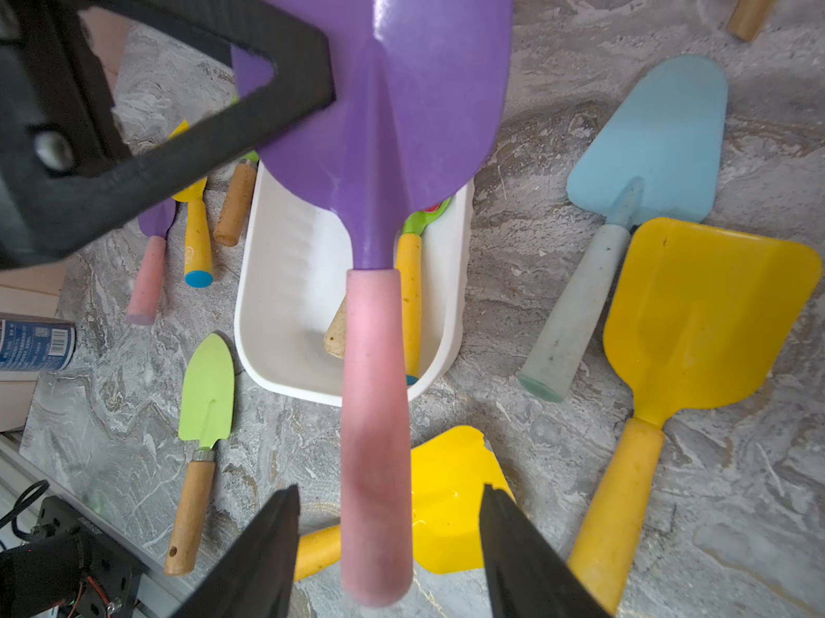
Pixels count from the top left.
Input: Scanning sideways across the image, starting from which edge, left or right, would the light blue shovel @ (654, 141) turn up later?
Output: Left
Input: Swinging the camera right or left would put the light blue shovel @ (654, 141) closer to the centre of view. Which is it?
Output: Right
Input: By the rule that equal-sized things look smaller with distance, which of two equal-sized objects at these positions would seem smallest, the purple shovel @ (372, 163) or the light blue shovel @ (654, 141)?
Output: The light blue shovel
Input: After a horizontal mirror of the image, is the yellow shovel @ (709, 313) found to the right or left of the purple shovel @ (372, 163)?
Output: Left
